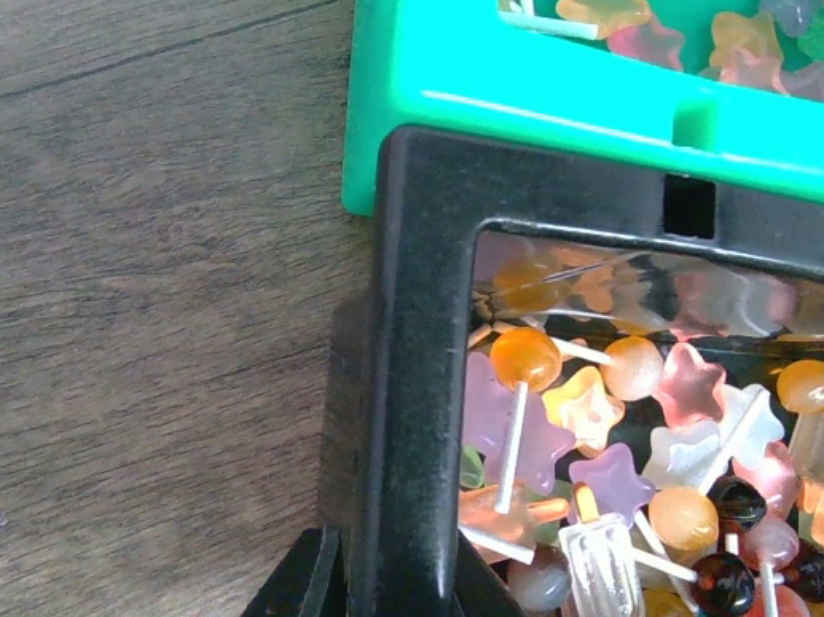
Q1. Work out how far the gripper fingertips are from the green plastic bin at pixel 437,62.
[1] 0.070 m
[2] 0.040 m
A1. 1

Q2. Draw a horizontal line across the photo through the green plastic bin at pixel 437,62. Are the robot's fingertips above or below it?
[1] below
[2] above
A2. 1

